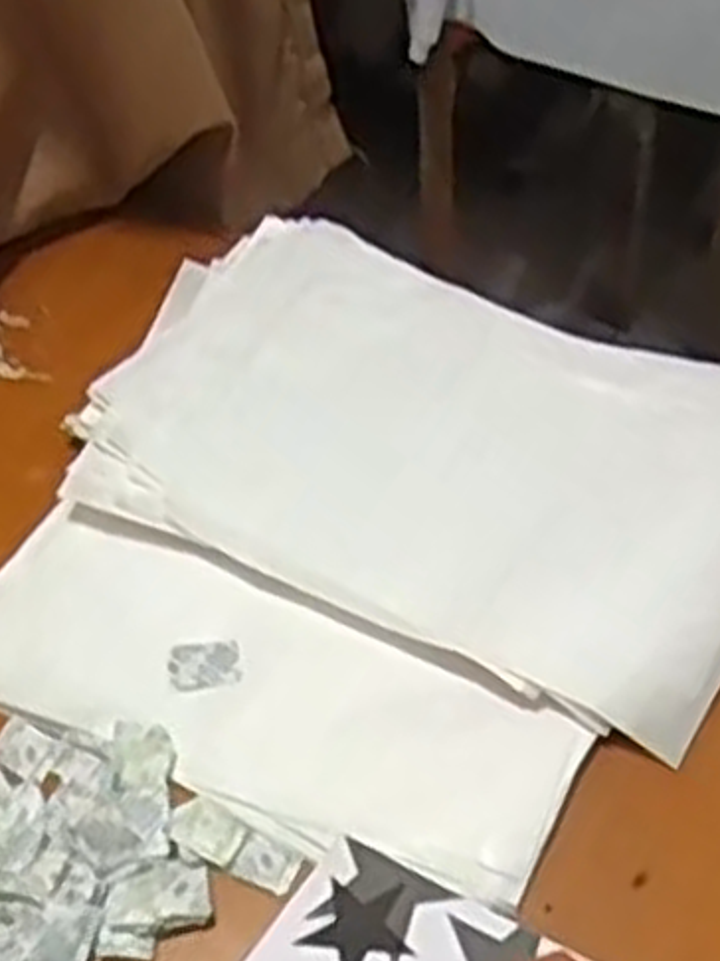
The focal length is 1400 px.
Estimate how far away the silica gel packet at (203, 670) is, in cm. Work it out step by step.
Edge pixels: (165, 668), (241, 669)
Physical size ≈ 4.4 cm
Size in the image = √((241 - 165)² + (669 - 668)²) = 76 px
Depth = focal length × physical size / size in the image = 1400 × 4.4 / 76 = 81.1 cm
